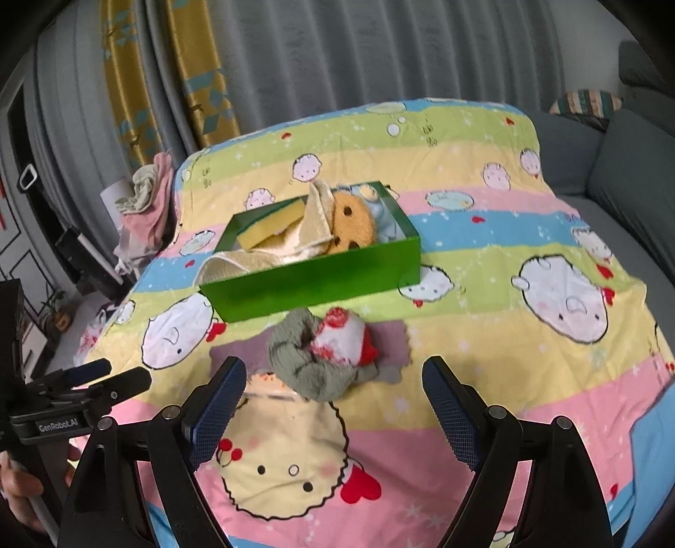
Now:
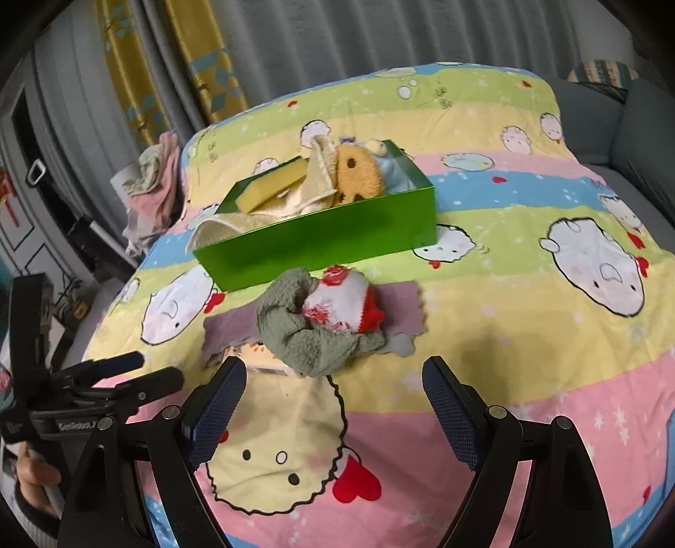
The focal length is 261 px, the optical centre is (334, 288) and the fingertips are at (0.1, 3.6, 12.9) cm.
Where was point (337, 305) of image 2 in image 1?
[340, 344]
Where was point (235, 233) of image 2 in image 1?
[241, 272]
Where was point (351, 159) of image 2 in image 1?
[347, 207]
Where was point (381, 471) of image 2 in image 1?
[380, 475]
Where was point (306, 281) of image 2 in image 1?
[309, 320]
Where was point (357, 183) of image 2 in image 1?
[352, 230]
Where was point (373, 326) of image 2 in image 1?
[369, 361]
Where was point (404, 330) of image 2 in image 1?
[393, 362]
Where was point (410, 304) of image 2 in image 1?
[397, 340]
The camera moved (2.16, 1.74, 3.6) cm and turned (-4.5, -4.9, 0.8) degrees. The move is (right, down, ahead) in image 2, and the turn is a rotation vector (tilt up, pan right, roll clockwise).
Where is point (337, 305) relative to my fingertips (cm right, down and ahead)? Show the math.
Match in image 1: (340, 344)
Lens distortion: small
Corrected for the turn = (340, 344) rotated by (4.5, 4.9, -0.8) degrees = (363, 323)
Parallax in x = 363 − 337 = 26 px
Pixels from centre = 363 − 334 = 29 px
Depth = (focal length × move right − pixels from centre × move ahead) / parallax = (261 × 2.16 − 29 × 3.6) / 26 = (563.76 − 104.4) / 26 = 459.36 / 26 = 17.7 cm
Right of the camera = (x − centre x) × depth / focal length = (337 − 334) × 17.7 / 261 = 0.2 cm
Down from the camera = (y − centre y) × depth / focal length = (305 − 288) × 17.7 / 261 = 1.2 cm
From the fingertips = (right, down, depth) − fingertips = (0.2, 1.2, 17.7) − (0.1, 3.6, 12.9) = (0.1, -2.4, 4.8) cm
Between the fingers? no
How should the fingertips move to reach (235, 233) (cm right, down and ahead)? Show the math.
Match in image 1: (241, 272)
Lens distortion: too large to triangulate
Estimated depth ≈ 26.9 cm
Right of the camera ≈ -11.0 cm
Down from the camera ≈ -6.1 cm
From the fingertips = (right, down, depth) − fingertips = (-11.0, -6.1, 26.9) − (0.1, 3.6, 12.9) = (-11.1, -9.7, 14.0) cm
Between the fingers? no
